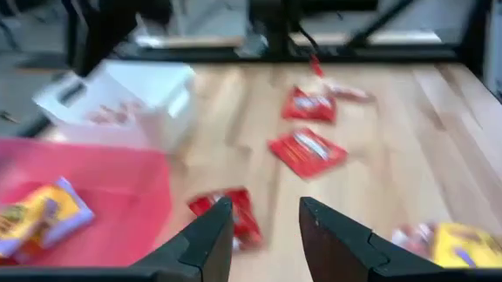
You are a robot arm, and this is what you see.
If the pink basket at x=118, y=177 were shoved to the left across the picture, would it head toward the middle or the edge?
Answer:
the edge
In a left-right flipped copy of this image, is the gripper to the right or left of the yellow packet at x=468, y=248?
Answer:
right
